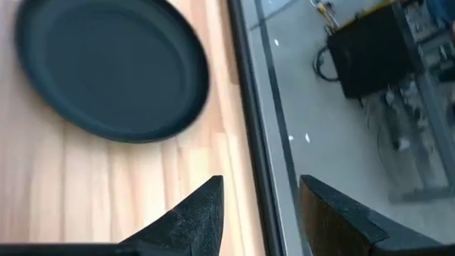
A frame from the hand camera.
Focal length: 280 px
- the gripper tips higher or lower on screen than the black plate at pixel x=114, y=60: lower
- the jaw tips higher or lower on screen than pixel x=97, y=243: higher
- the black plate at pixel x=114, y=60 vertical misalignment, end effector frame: 3.0 centimetres up
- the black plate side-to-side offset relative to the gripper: 14.6 centimetres left
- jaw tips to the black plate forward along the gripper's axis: 21.2 centimetres
